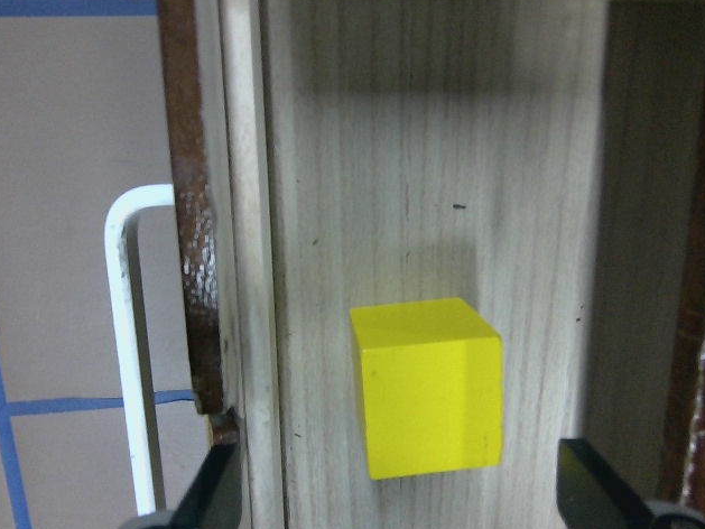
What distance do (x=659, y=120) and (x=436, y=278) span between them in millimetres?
113

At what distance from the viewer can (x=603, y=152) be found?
0.709ft

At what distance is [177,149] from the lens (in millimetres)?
135

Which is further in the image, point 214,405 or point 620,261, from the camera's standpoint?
point 620,261

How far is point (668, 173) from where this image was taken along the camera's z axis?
0.22 metres

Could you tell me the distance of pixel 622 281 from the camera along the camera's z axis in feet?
0.75

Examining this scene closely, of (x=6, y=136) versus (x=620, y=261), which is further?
(x=6, y=136)

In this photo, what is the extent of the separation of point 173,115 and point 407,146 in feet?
0.34

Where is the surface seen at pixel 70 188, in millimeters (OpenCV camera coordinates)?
(-170, -46, 313)

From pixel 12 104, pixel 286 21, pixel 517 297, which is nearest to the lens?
pixel 286 21

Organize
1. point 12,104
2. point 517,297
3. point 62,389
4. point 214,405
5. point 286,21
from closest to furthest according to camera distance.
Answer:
point 214,405, point 286,21, point 517,297, point 12,104, point 62,389

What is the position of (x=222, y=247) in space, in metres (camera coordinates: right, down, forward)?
(-0.038, -0.005, 0.152)

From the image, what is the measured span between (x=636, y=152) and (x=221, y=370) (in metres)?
0.19

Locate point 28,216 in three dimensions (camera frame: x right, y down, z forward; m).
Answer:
(-0.195, -0.029, 0.314)

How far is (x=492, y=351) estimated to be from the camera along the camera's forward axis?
7.03 inches

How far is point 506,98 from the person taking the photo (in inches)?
8.19

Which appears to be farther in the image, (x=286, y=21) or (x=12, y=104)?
(x=12, y=104)

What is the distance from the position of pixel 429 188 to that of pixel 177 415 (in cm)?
24.3

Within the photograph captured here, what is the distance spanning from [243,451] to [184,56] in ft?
0.41

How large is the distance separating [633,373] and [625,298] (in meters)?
0.04

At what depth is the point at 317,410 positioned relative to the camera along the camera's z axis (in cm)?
22.9

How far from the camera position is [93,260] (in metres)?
0.32

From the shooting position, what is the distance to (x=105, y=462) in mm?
352
